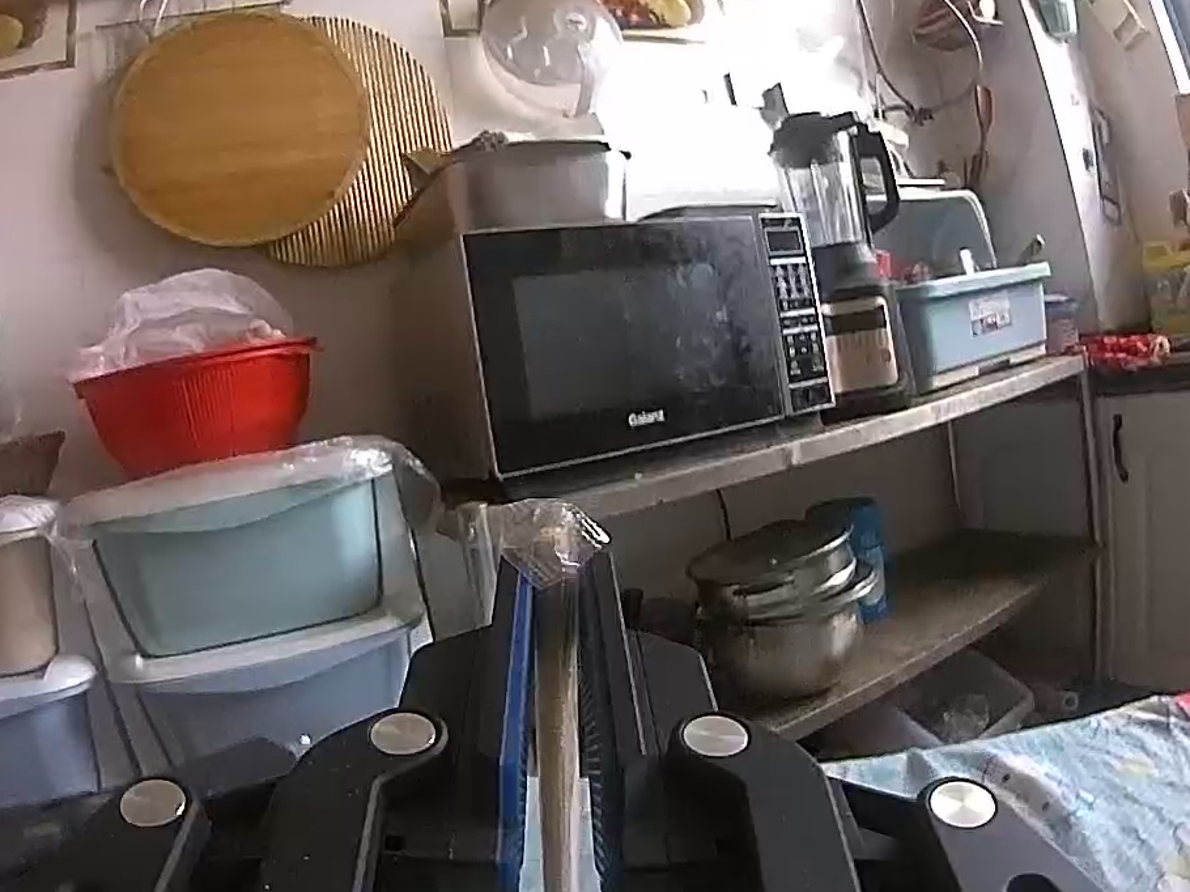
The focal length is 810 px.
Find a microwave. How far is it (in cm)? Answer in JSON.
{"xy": [549, 349], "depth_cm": 84.4}
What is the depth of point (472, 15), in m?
1.233
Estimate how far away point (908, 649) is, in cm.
103.8
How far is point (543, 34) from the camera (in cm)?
123.6
